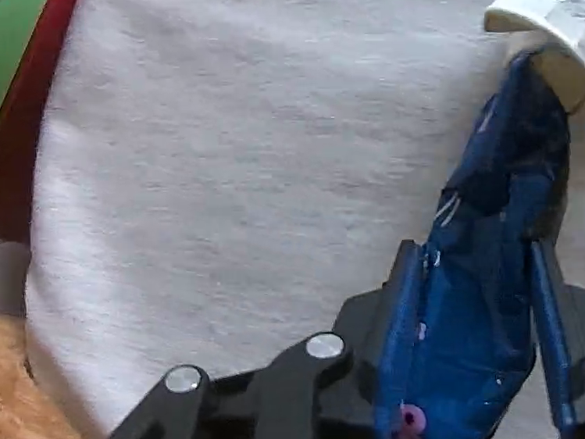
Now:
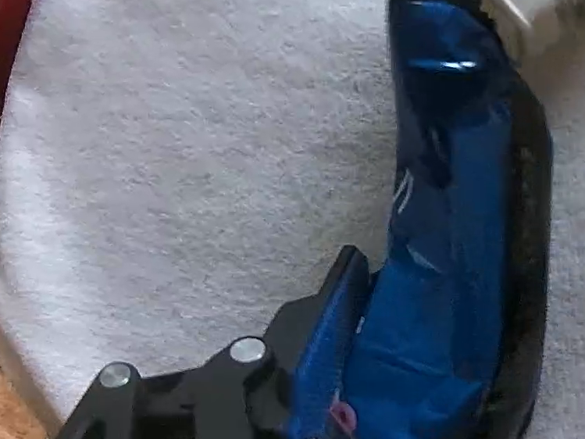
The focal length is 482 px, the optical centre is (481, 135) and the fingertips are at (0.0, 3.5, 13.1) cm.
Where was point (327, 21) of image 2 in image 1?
[348, 73]
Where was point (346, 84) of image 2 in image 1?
[365, 130]
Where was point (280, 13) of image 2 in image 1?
[304, 64]
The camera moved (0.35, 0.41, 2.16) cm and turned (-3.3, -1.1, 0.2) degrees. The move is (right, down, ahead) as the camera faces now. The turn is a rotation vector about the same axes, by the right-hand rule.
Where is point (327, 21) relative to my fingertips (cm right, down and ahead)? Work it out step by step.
Match in image 1: (348, 73)
Lens distortion: too large to triangulate
Depth by eye ≈ 14.0 cm
Right of the camera ≈ -4.7 cm
Down from the camera ≈ -3.5 cm
Offset = (right, down, depth) - fingertips = (-4.7, -3.5, 14.0) - (0.0, 3.5, 13.1) = (-4.7, -7.0, 0.9) cm
If I closed now, would that point be between the fingertips? no
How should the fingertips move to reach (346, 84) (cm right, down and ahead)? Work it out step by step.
Match in image 1: (365, 130)
Lens distortion: too large to triangulate
Depth by eye ≈ 13.6 cm
Right of the camera = (x - centre x) × depth / focal length = (346 - 481) × 13.6 / 482 = -3.8 cm
Down from the camera = (y - centre y) × depth / focal length = (84 - 135) × 13.6 / 482 = -1.4 cm
Offset = (right, down, depth) - fingertips = (-3.8, -1.4, 13.6) - (0.0, 3.5, 13.1) = (-3.8, -4.9, 0.5) cm
If I closed now, would that point be between the fingertips? no
